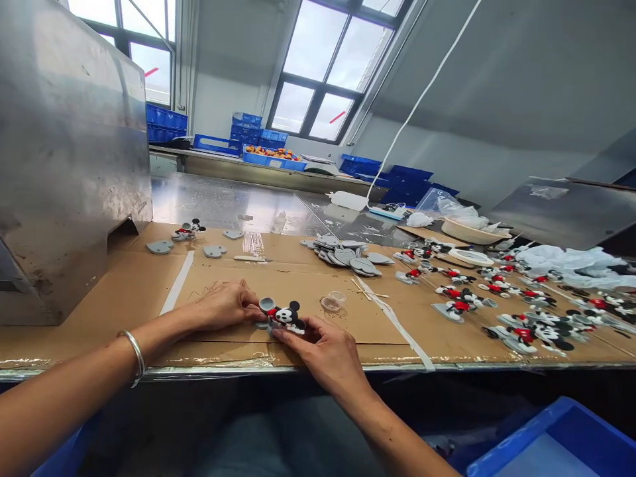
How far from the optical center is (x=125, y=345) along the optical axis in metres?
0.157

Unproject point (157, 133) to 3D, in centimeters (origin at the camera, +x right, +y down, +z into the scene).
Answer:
(-86.1, -77.8, 94.0)

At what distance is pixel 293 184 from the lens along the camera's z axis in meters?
1.355

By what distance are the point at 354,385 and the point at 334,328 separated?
0.069 meters

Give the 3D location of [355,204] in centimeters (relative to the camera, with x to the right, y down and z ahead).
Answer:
(18.1, -23.1, 116.3)

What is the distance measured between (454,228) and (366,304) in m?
0.949

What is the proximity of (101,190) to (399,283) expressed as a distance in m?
0.642

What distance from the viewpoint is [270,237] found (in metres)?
0.584

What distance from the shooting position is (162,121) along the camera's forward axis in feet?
3.157

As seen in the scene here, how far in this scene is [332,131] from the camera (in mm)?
3249

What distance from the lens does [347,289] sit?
45.7cm

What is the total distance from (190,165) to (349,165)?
8.785 feet

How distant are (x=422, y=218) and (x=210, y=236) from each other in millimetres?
1015

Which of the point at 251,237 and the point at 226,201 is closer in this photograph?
the point at 251,237

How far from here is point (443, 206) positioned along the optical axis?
4.201 ft

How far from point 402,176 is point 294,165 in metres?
3.086

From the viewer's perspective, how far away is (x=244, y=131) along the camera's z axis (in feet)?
7.899

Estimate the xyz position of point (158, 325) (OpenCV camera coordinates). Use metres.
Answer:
(-0.167, 0.125, 0.183)

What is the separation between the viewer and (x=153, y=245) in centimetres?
36.5
